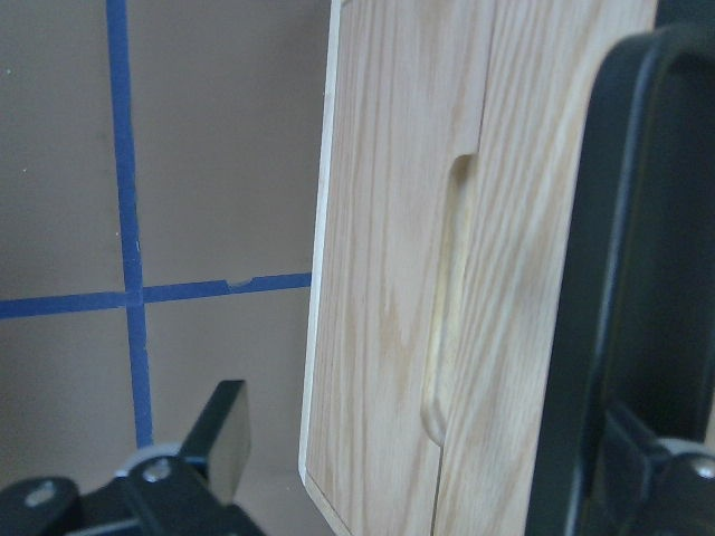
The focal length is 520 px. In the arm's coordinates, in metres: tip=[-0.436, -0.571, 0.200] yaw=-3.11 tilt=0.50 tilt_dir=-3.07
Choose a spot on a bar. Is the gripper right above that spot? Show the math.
Bar: pixel (625, 279)
Where the gripper would land: (241, 277)
Offset right in the picture ≈ 0.028 m
Offset up in the picture ≈ 0.041 m
Picture right, in the arm's axes = (cos(yaw), sin(yaw)) = (cos(-3.11), sin(-3.11)) = (-1.000, -0.032)
Picture up, in the arm's axes = (-sin(yaw), cos(yaw)) = (0.032, -1.000)
Move = offset right · picture right + offset up · picture up = 0.028 · (-1.000, -0.032) + 0.041 · (0.032, -1.000) = (-0.027, -0.042) m
New position = tip + move = (-0.436, -0.571) + (-0.027, -0.042) = (-0.463, -0.613) m
Length of the move = √((-0.027)² + (-0.042)²) = 0.050 m
Lined up (within 0.02 m)? 0.050 ≥ 0.02, so no
